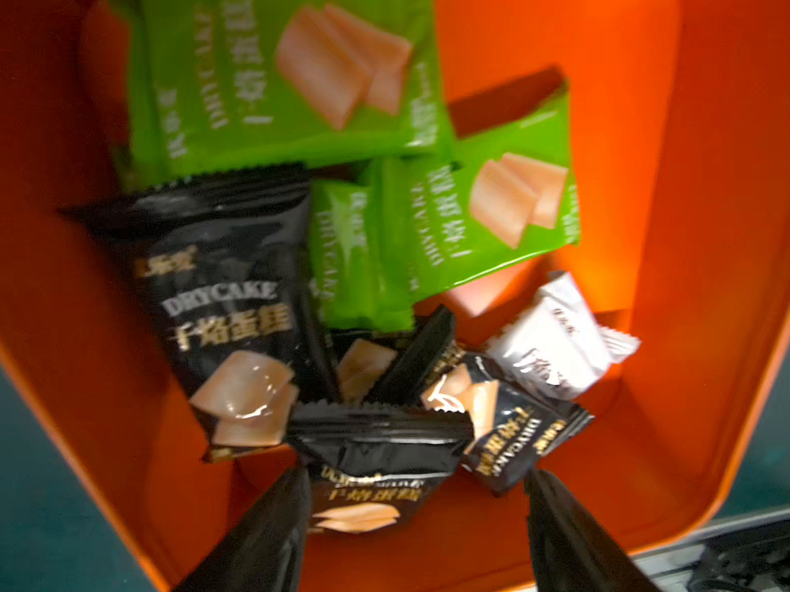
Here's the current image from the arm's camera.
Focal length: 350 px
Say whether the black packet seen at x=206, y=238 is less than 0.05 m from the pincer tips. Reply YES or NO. NO
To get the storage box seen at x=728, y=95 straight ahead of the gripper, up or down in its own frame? up
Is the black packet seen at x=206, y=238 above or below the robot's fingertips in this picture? above
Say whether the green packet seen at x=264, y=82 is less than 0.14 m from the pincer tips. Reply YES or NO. YES
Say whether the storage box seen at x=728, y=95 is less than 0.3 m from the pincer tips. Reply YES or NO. YES
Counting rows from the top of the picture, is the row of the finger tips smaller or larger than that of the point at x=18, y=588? smaller
